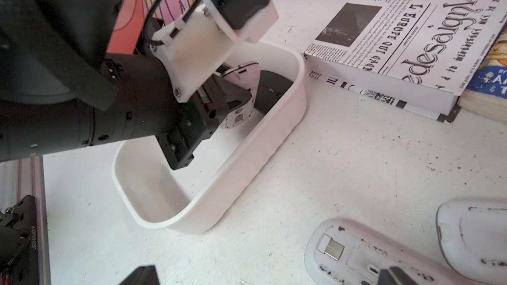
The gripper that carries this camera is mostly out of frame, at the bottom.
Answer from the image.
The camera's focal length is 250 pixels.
**Up-down offset from the TCP line to the black-and-white newspaper at (417, 27), per the wrist camera (cm)?**
A correction of 7.0 cm up.

**Find the left/right offset of the black-and-white newspaper at (417, 27) relative to the tips of the gripper. (Unit: cm)**
16.5 cm to the right, roughly.

**Robot self-check: advance 10 cm in gripper direction; still short of the black-and-white newspaper at (417, 27)? Yes or no?**
Yes.

